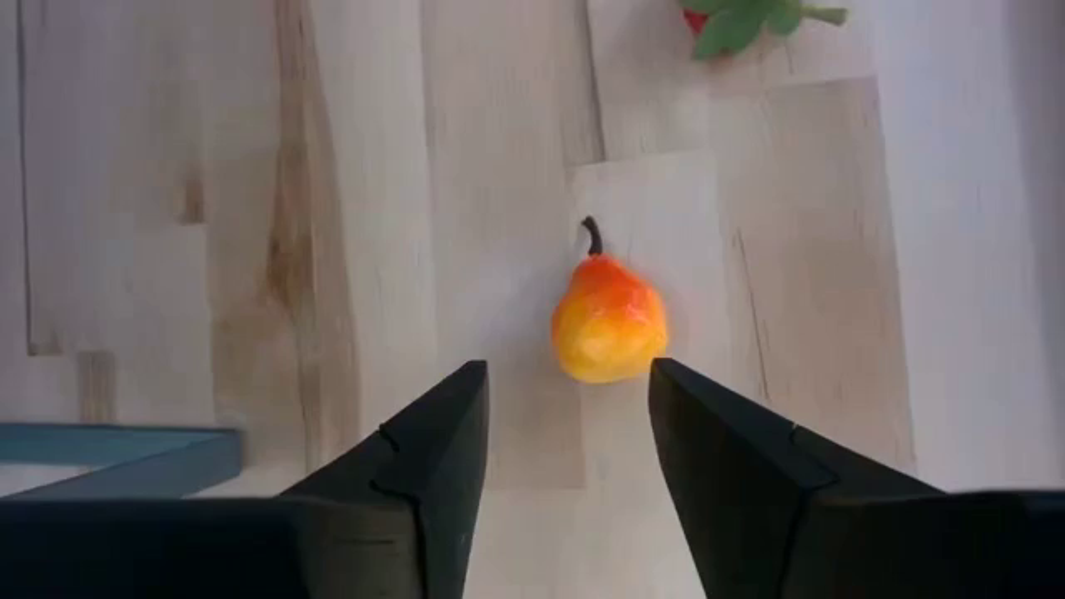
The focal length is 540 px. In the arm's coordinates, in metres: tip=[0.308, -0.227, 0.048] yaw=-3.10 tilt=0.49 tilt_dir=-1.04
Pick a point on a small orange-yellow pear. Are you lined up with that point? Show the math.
Small orange-yellow pear: at (608, 321)
Spot straight below the gripper: (602, 378)
Offset right in the picture ≈ 0.002 m
Offset up in the picture ≈ 0.014 m
Picture right, in the arm's axes = (cos(yaw), sin(yaw)) = (cos(-3.10), sin(-3.10)) = (-0.999, -0.042)
Picture up, in the arm's axes = (-sin(yaw), cos(yaw)) = (0.042, -0.999)
Move = offset right · picture right + offset up · picture up = 0.002 · (-0.999, -0.042) + 0.014 · (0.042, -0.999) = (-0.001, -0.014) m
Target = tip + move = (0.308, -0.227) + (-0.001, -0.014) = (0.307, -0.241) m
Length of the move = √((-0.001)² + (-0.014)²) = 0.014 m
Lined up (within 0.02 m)? 0.014 < 0.02, so yes
